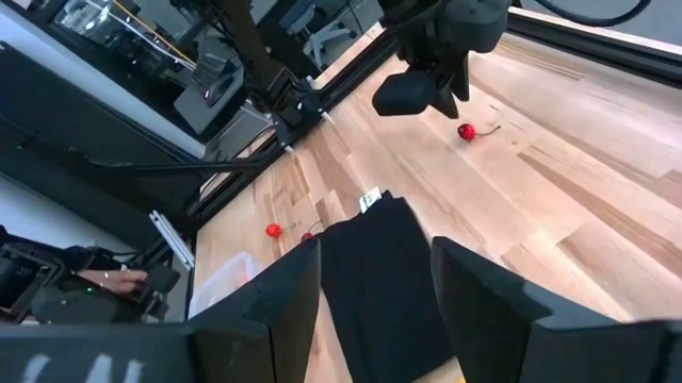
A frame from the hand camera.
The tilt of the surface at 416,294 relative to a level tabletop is 6°.
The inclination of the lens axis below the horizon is 37°.
